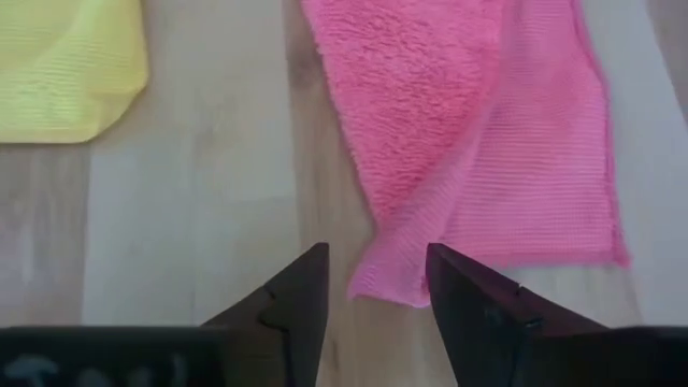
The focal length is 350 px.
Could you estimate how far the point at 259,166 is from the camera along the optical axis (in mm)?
149

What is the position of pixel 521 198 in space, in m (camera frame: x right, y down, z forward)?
(0.072, 0.001, 0.143)

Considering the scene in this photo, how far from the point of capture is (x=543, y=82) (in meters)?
0.15

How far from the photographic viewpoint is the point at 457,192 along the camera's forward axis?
0.458 feet

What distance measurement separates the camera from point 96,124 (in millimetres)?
146

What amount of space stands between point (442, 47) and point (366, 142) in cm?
5.6

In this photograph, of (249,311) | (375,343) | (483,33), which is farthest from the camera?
(483,33)

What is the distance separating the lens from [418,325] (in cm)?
13.5

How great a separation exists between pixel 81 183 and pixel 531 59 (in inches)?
8.02

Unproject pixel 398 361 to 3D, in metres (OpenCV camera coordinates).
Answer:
(0.020, 0.063, 0.132)

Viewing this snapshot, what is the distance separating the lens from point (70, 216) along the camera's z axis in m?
0.14

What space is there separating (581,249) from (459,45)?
100 mm

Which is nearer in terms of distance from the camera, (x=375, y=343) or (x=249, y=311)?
(x=249, y=311)

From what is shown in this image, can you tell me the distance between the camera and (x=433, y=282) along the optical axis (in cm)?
9.8

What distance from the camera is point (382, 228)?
0.14 meters

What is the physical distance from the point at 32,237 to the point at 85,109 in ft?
0.19

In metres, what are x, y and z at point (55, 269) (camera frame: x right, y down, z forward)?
(-0.116, 0.029, 0.139)

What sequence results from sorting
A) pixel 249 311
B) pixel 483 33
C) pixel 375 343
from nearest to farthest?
pixel 249 311
pixel 375 343
pixel 483 33

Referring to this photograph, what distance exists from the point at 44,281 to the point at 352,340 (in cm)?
12.4

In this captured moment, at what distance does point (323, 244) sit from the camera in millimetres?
105

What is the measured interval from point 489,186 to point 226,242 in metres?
0.11

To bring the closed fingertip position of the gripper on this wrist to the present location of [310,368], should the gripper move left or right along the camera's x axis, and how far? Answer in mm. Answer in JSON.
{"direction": "left", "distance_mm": 18}

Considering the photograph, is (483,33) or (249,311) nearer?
(249,311)

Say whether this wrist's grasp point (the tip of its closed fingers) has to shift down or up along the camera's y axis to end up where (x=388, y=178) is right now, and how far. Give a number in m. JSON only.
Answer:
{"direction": "up", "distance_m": 0.026}

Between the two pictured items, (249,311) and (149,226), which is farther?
(149,226)

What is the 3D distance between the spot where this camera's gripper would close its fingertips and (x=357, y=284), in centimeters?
3.1

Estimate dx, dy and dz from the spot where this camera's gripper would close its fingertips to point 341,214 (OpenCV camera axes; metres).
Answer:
(-0.012, -0.011, 0.036)
